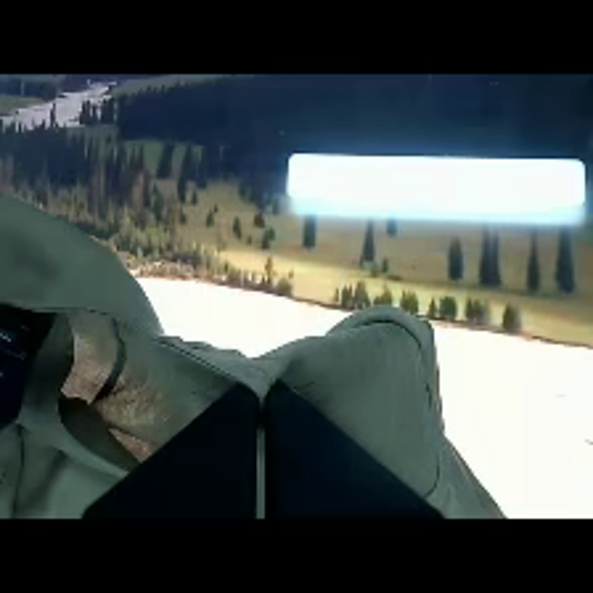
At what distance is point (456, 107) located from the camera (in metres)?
0.414

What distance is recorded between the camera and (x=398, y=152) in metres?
0.416

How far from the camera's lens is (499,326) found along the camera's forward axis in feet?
1.294

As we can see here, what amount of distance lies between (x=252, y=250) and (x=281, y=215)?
3.2cm

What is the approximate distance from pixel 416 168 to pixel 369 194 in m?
0.036

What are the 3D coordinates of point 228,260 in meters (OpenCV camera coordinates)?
(-0.020, -0.047, 0.426)

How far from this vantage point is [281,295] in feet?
1.371

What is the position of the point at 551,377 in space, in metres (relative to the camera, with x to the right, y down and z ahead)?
(0.188, 0.032, 0.388)

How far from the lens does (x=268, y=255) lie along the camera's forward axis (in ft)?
1.387

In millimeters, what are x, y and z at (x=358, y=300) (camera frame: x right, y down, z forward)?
(68, -18, 407)

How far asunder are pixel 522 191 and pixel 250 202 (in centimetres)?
18.2

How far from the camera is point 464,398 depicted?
39.2cm

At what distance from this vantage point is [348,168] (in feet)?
1.379

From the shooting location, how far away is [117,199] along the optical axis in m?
0.442

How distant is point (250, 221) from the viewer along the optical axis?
427 millimetres

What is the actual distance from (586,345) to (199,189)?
0.911ft

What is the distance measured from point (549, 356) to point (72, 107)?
0.377 meters

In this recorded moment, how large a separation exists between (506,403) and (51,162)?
0.360 meters
